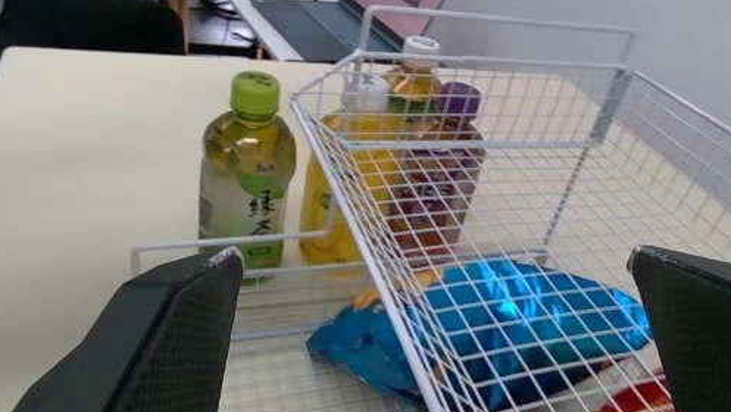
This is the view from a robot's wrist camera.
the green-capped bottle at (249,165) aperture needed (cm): 5.6
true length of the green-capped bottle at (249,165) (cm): 10.6
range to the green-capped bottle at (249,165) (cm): 35.7
